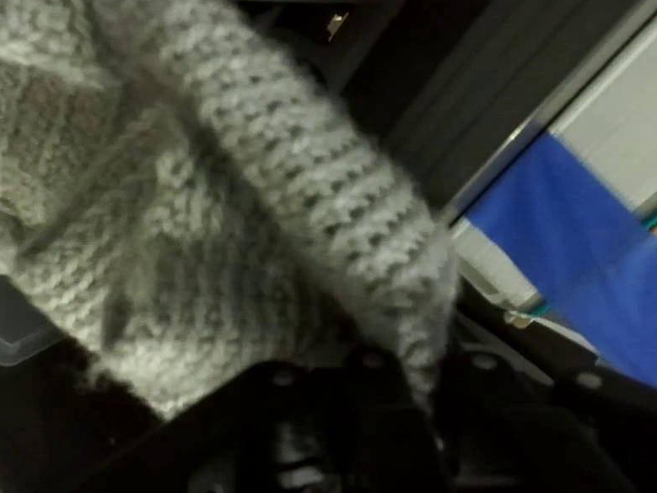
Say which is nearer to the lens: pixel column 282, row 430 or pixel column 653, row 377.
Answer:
pixel column 282, row 430
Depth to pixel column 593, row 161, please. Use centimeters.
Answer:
22.8
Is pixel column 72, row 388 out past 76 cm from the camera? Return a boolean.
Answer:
False
